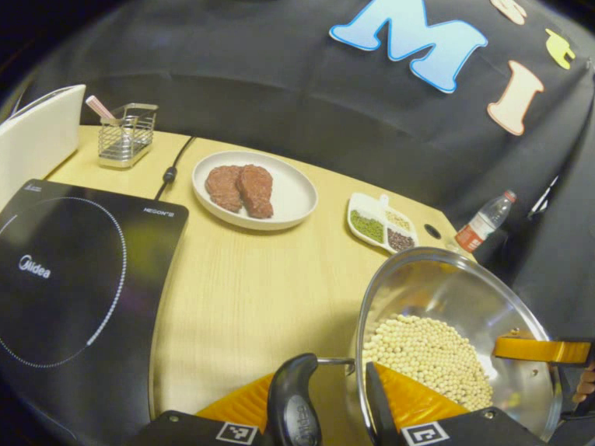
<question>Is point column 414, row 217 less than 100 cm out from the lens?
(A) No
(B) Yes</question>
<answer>B</answer>
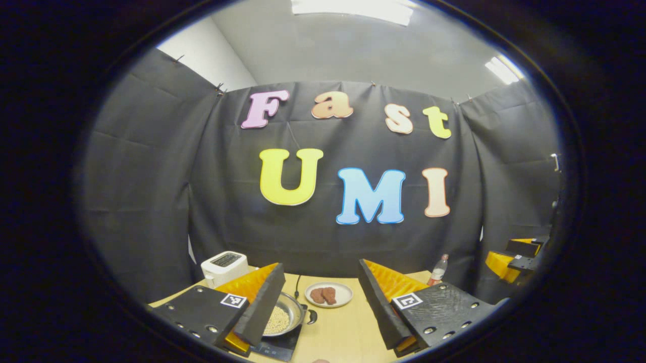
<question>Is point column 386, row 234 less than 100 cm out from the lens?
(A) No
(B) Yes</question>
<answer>B</answer>
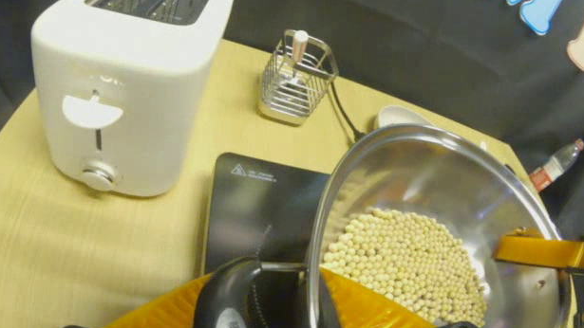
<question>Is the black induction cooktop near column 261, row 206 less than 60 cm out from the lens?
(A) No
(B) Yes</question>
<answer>B</answer>
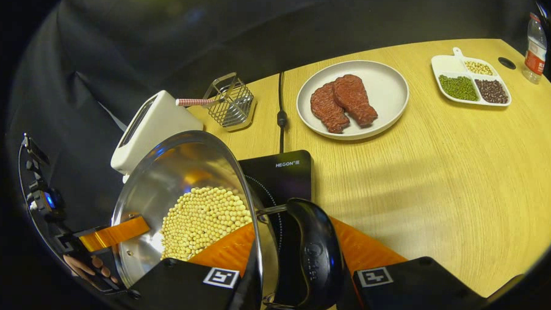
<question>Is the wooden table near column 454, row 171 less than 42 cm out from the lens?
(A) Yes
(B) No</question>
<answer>A</answer>
